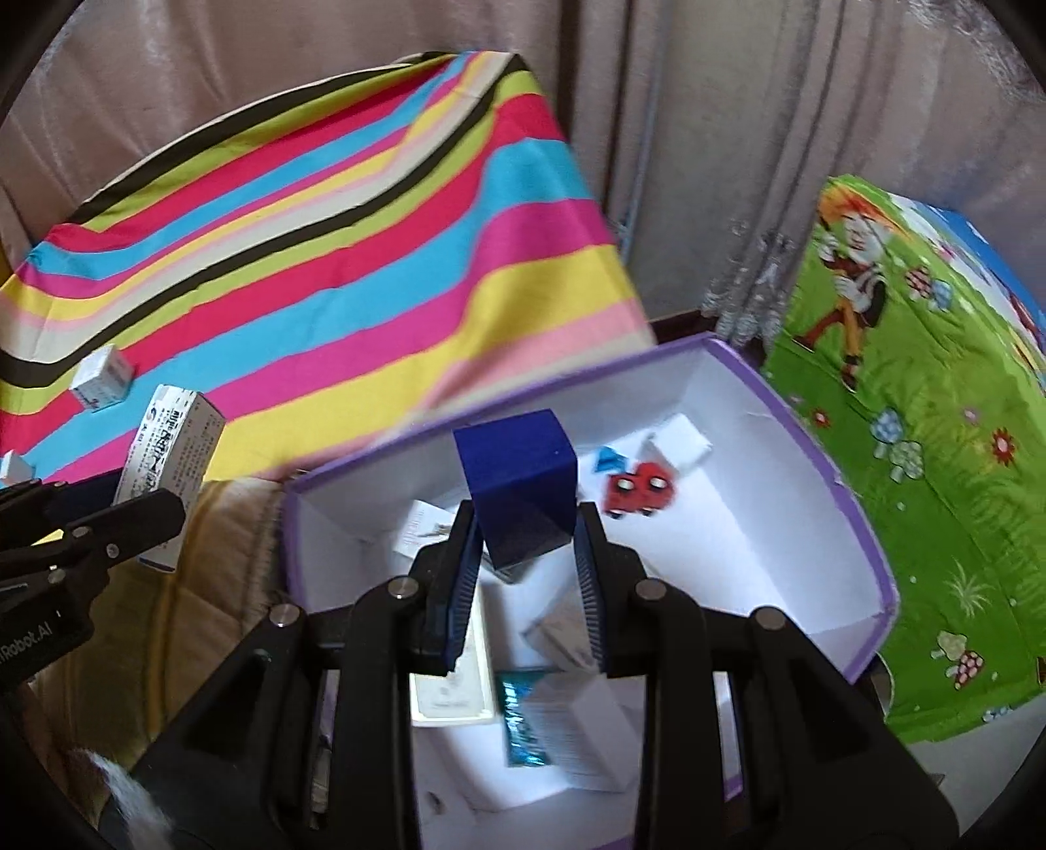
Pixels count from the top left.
**Question:** Suppose you skip the red toy car except when it is nearer the camera than the small blue block at [517, 461]. Do you skip the red toy car?
**Answer:** Yes.

**Question:** In a depth map coloured red for near and blue for far, would the small blue block at [517, 461] be redder than the red toy car?
**Answer:** Yes.

